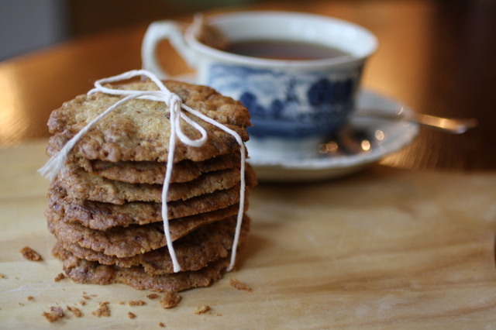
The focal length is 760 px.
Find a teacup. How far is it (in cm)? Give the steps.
Position in the image: (277, 81)
Opposite edges: (144, 39), (353, 95)
Size in the image = √((353 − 144)² + (95 − 39)²) = 216 px
Real size ≈ 10.5 cm
Depth = focal length × real size / size in the image = 760 × 10.5 / 216 = 36.9 cm
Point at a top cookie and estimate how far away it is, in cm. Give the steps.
Position in the image: (146, 125)
Opposite edges: (49, 128), (249, 121)
Size in the image = √((249 − 49)² + (128 − 121)²) = 200 px
Real size ≈ 7.3 cm
Depth = focal length × real size / size in the image = 760 × 7.3 / 200 = 27.7 cm
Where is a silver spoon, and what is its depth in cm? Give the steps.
Position in the image: (423, 120)
Opposite edges: (356, 112), (474, 126)
Size in the image = √((474 − 356)² + (126 − 112)²) = 119 px
Real size ≈ 6.2 cm
Depth = focal length × real size / size in the image = 760 × 6.2 / 119 = 39.6 cm
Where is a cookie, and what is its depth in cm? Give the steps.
Position in the image: (141, 209)
Opposite edges: (49, 207), (246, 198)
Size in the image = √((246 − 49)² + (207 − 198)²) = 197 px
Real size ≈ 7.1 cm
Depth = focal length × real size / size in the image = 760 × 7.1 / 197 = 27.4 cm
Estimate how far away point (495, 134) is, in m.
0.42
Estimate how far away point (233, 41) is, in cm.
40.4
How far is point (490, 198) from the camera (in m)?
0.36
